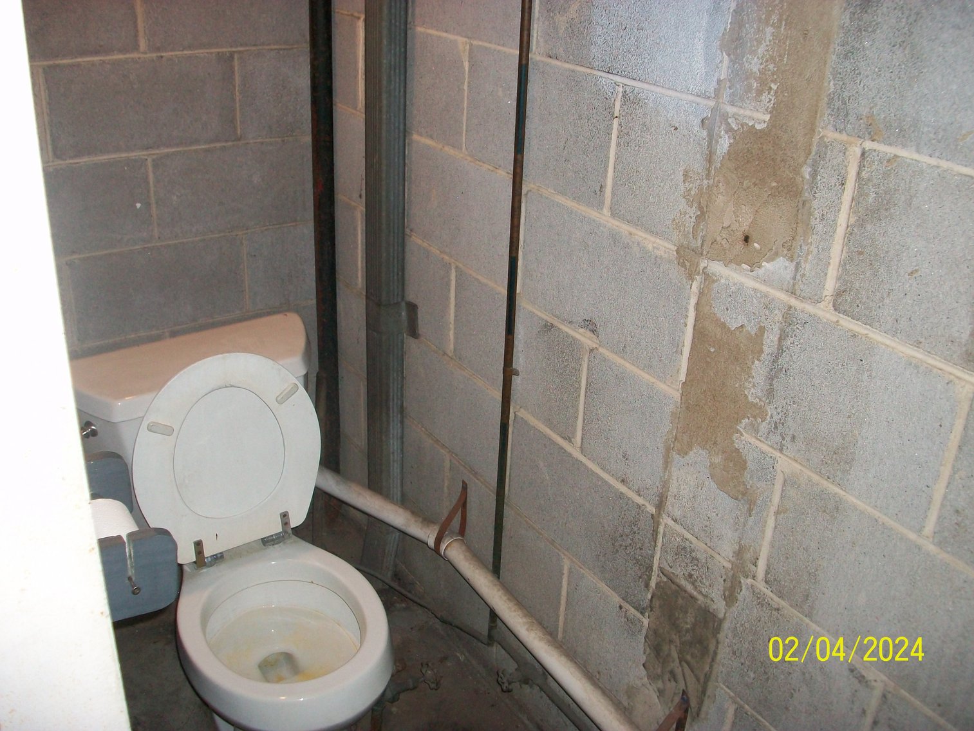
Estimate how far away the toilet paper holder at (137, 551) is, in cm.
101.8
